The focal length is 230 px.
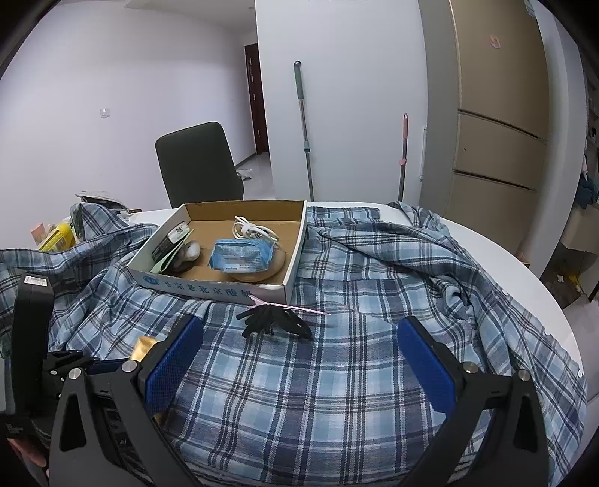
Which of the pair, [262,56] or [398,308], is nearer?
[398,308]

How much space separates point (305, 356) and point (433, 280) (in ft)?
0.566

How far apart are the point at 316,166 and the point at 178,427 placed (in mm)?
1410

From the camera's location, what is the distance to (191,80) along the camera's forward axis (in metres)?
1.964

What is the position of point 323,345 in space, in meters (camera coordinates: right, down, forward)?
(0.025, 0.094, 0.213)

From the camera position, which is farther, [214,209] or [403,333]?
[214,209]

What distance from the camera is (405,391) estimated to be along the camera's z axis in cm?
16.0

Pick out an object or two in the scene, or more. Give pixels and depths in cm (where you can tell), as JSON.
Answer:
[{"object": "white round table", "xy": [524, 270]}, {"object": "blue wipes pack", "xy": [240, 257], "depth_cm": 26.7}, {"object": "coiled white cable", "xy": [255, 230]}, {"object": "thin pink clip", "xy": [288, 305]}, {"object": "dark chair", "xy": [198, 165], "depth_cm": 100.1}]

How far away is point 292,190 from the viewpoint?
149.2cm

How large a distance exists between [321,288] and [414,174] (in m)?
1.280

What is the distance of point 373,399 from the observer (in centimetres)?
16.0

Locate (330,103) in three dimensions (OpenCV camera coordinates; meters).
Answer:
(0.184, -0.829, 1.107)

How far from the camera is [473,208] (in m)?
0.784

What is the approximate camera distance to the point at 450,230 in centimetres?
35.7

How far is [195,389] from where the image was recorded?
173 mm

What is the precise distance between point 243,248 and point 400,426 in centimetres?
24.8

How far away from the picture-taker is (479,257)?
29.3cm

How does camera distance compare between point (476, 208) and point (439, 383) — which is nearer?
point (439, 383)
